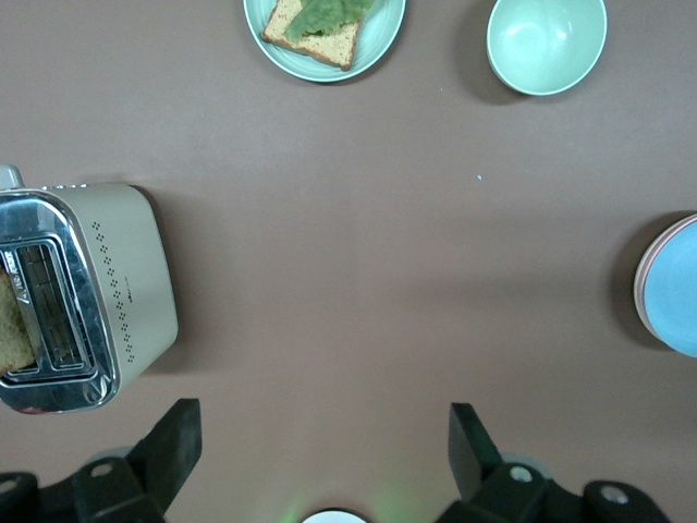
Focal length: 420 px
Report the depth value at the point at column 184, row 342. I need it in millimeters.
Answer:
Approximately 640 millimeters.
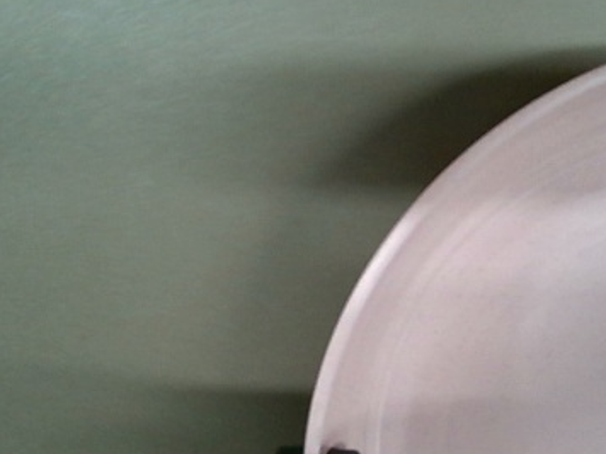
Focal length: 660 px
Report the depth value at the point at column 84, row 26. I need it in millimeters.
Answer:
Approximately 166 millimeters.
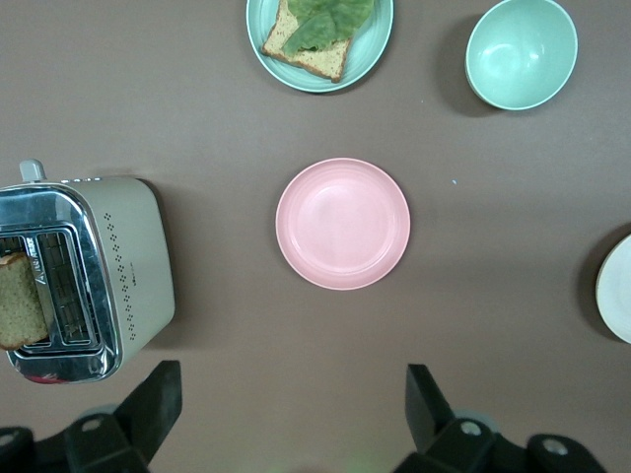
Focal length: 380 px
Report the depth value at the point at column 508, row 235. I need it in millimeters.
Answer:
Approximately 574 millimeters.
